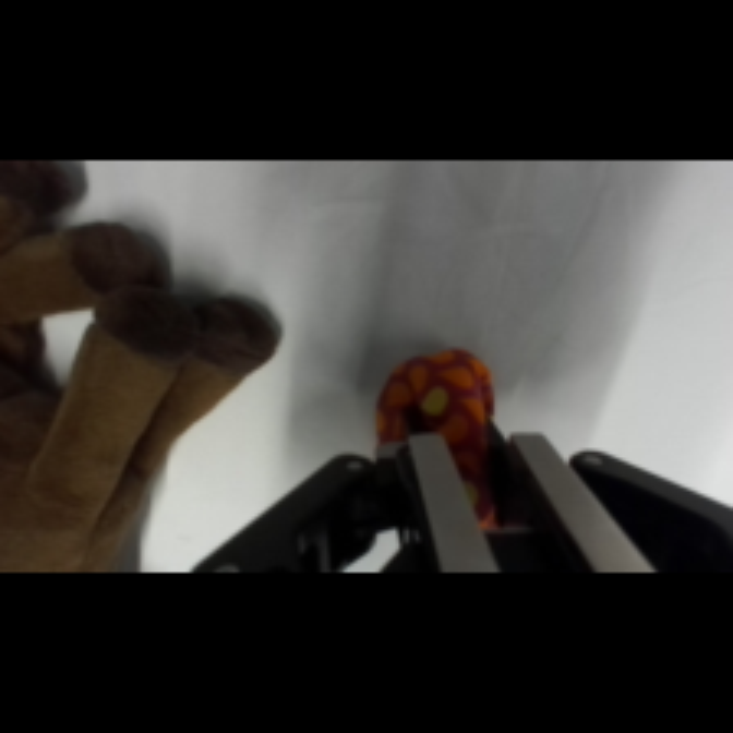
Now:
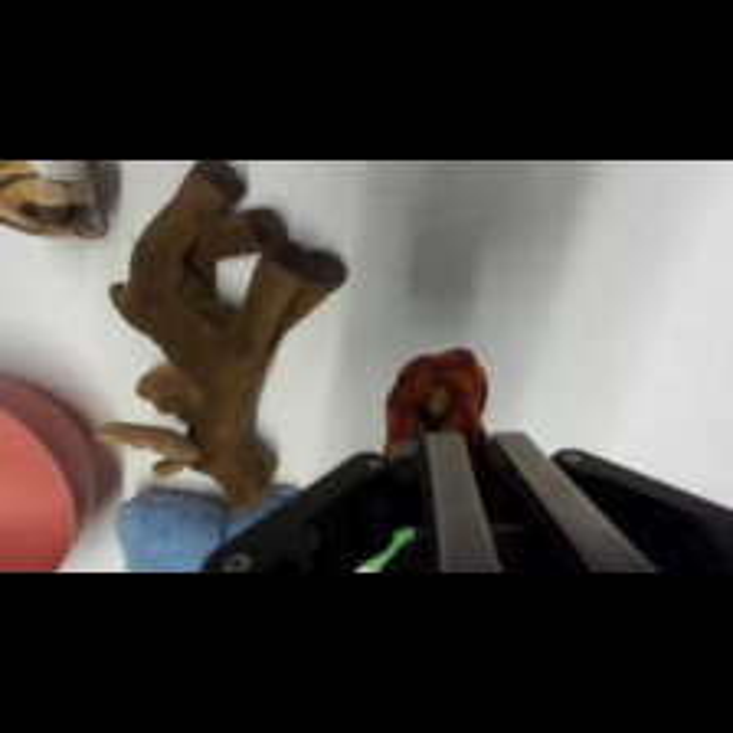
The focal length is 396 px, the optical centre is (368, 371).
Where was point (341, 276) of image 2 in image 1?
[269, 344]
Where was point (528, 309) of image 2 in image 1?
[589, 390]
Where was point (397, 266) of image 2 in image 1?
[370, 324]
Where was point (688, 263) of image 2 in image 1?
out of view
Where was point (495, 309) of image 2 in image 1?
[536, 391]
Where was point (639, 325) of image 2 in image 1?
out of view
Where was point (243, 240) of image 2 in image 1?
[65, 284]
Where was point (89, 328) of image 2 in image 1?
out of view
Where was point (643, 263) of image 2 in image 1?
out of view
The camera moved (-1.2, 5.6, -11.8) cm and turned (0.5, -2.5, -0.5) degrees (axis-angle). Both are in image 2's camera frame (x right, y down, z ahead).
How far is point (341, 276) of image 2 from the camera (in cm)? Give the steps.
Same point in image 1: (269, 344)
Lens distortion: small
With the camera's turn undone = (269, 344) rotated by (-0.5, 2.5, 0.5) degrees = (287, 347)
Disparity in y = 347 - 276 = 71 px
Pixels from centre = 347 - 371 = -24 px
Depth = (focal length · move down - pixels from centre · move ahead) / disparity = (396 · 5.6 - (-24) · (-11.8)) / 71 = (2217.6 - 283.2) / 71 = 1934.4 / 71 = 27.2 cm
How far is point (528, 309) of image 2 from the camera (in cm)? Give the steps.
Same point in image 1: (589, 390)
Lens distortion: small
With the camera's turn undone = (589, 390) rotated by (-0.5, 2.5, 0.5) degrees = (612, 396)
Disparity in y = 396 - 309 = 87 px
Pixels from centre = 396 - 371 = 25 px
Depth = (focal length · move down - pixels from centre · move ahead) / disparity = (396 · 5.6 - 25 · (-11.8)) / 87 = (2217.6 - (-295)) / 87 = 2512.6 / 87 = 28.9 cm
